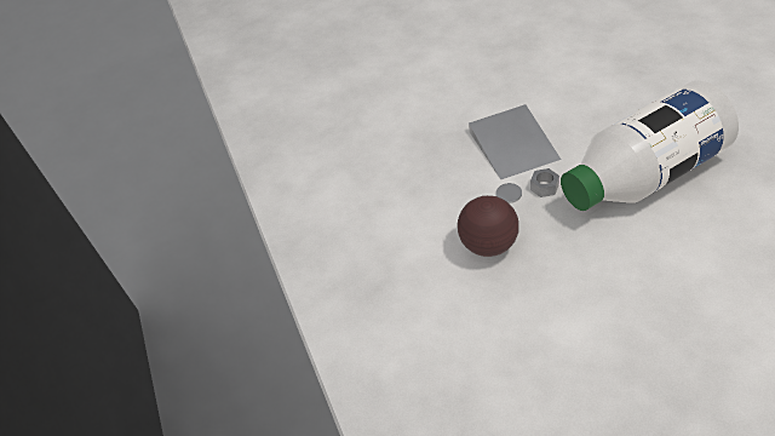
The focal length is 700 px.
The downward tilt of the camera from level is 47 degrees.
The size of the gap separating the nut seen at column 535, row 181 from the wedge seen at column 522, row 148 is 0.012 metres.
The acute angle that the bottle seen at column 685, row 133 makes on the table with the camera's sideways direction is 31 degrees.
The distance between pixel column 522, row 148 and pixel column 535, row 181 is 0.046 metres.
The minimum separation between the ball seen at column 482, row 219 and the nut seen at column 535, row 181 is 0.040 metres.
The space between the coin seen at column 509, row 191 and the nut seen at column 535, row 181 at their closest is 0.006 metres.
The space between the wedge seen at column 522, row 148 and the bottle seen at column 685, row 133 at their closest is 0.032 metres.
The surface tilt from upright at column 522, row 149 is 81 degrees.
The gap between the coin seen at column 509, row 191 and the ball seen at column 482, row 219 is 0.027 metres.
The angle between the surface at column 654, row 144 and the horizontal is 34 degrees.
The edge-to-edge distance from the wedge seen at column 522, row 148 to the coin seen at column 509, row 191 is 0.007 metres.
